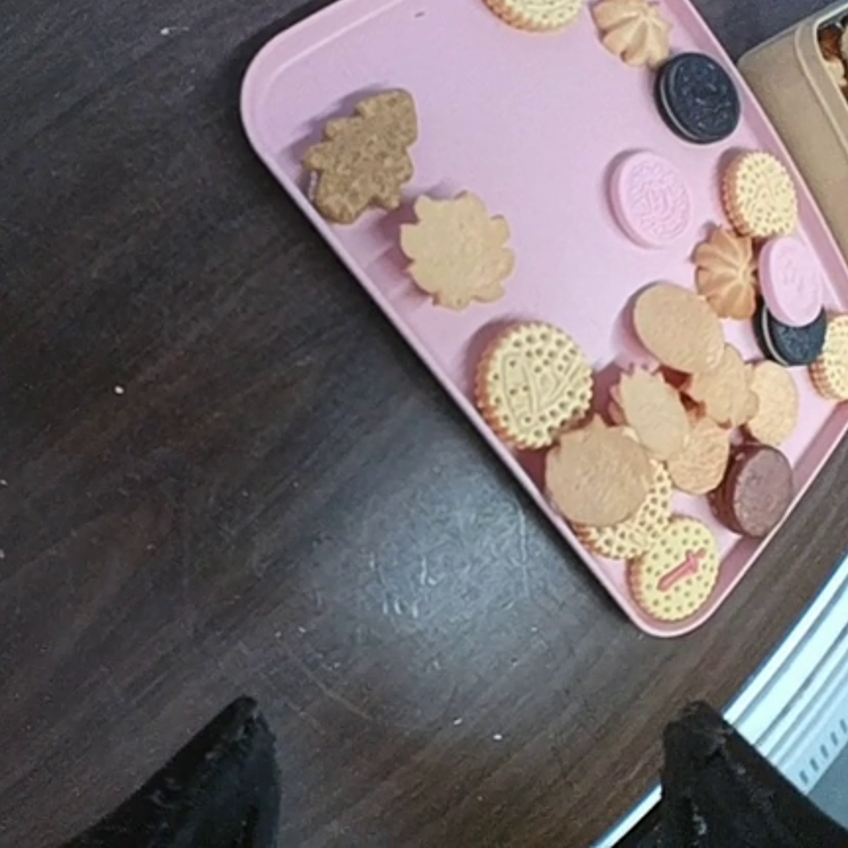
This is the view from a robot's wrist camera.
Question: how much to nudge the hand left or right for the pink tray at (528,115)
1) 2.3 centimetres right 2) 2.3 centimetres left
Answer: 1

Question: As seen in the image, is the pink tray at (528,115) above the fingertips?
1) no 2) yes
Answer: 2

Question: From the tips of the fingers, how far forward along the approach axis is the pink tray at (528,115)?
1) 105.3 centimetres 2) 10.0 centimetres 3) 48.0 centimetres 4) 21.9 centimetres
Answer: 4

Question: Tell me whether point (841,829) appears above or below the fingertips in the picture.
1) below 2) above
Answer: 1

